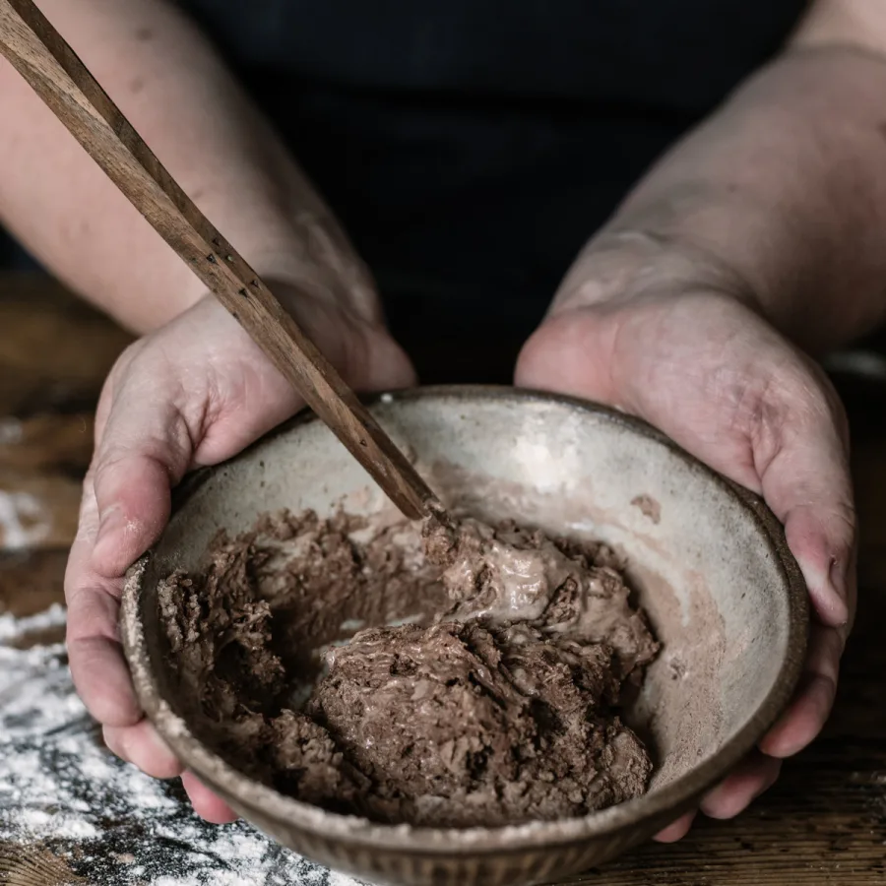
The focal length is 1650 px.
### Let me know the depth of the chocolate-colored dough located at (x=415, y=682). [mm]
478

### camera-to-surface at (x=579, y=27) minus camera-to-surface at (x=21, y=31), in mm?
247

### Give the depth of the bowl rim located at (x=504, y=833) relative to the camera. [mm]
402

### Compute the depth of the surface at (x=754, y=290) in camera coordinates. [mm]
599

### How far off is the surface at (x=824, y=140) from whoever took this picture, in mm?
650

### Kindly provide the distance between the bowl rim located at (x=504, y=833) and the surface at (x=824, y=140). [mm]
355

